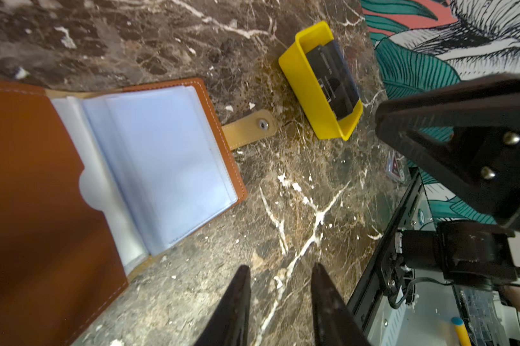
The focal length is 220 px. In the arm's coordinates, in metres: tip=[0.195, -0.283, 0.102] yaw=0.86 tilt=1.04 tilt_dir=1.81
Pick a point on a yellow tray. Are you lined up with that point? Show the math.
Yellow tray: pixel (328, 128)
Where the gripper would land, going straight down: (187, 257)
Gap right in the picture ~ 0.148 m
Gap up in the picture ~ 0.129 m
Picture right, in the arm's axes = (cos(yaw), sin(yaw)) = (cos(0.86), sin(0.86)) = (0.652, 0.758)
Picture up, in the arm's axes = (-sin(yaw), cos(yaw)) = (-0.758, 0.652)
Move = gap right * picture right + gap up * picture up = 0.148 * (0.652, 0.758) + 0.129 * (-0.758, 0.652) = (-0.001, 0.196) m
New position = tip + move = (0.195, -0.283) + (-0.001, 0.196) = (0.194, -0.087) m
Distance to move = sqrt((-0.001)**2 + 0.196**2) = 0.196 m
Lined up (within 0.02 m)? 0.196 >= 0.02, so no
